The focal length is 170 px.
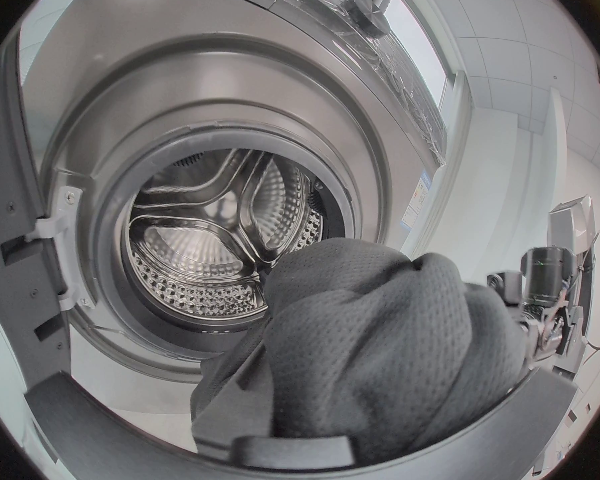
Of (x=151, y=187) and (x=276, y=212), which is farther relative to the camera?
(x=276, y=212)

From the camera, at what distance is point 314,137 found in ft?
0.495

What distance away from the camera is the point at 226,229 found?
43.5cm

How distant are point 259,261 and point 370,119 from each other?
0.482 meters

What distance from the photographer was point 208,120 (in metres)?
0.102

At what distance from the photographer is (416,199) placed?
276mm

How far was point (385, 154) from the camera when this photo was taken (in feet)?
0.629

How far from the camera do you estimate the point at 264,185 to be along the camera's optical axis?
45.1 cm

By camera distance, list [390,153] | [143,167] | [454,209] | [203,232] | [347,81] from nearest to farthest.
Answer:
1. [143,167]
2. [347,81]
3. [390,153]
4. [203,232]
5. [454,209]

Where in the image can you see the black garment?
[377, 339]

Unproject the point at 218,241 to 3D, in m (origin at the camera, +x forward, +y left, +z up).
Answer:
(0.446, 0.222, -0.004)

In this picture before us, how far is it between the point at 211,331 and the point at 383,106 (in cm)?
41.2

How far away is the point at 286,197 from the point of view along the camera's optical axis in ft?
1.684

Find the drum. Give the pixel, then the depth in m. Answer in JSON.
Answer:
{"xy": [198, 247], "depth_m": 0.431}

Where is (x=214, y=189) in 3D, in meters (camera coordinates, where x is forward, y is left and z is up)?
(0.367, 0.199, 0.118)

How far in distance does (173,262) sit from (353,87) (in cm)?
52.7

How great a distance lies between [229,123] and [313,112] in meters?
0.079

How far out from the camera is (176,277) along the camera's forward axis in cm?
40.6

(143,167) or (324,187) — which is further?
(324,187)
